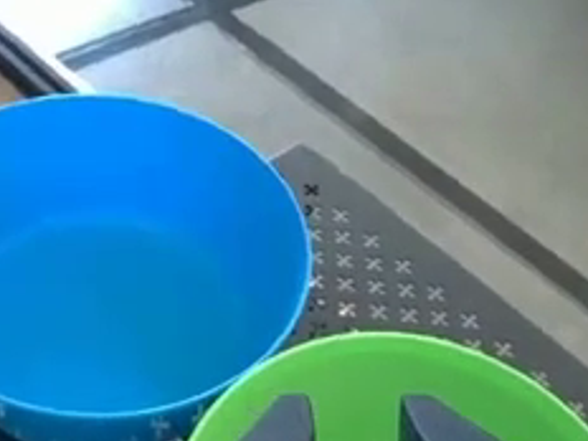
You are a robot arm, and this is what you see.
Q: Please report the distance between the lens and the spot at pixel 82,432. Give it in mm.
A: about 205 mm
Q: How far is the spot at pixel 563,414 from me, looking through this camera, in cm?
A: about 21.5 cm
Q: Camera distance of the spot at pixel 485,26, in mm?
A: about 2401 mm
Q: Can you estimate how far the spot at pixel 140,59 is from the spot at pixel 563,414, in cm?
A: about 190.0 cm
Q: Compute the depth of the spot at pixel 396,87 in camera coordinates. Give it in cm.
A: about 212.8 cm
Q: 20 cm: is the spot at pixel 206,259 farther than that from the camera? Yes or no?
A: yes
